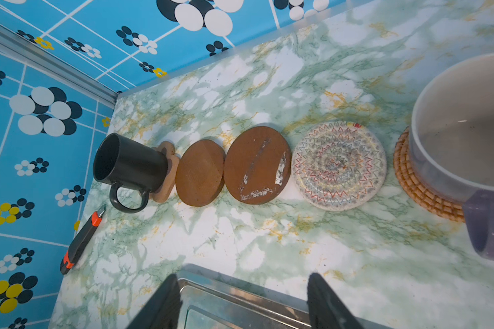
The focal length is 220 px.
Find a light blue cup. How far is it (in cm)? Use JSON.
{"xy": [478, 110], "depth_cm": 18.8}
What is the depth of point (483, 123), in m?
0.196
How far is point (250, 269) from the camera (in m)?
0.289
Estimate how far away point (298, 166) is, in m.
0.288
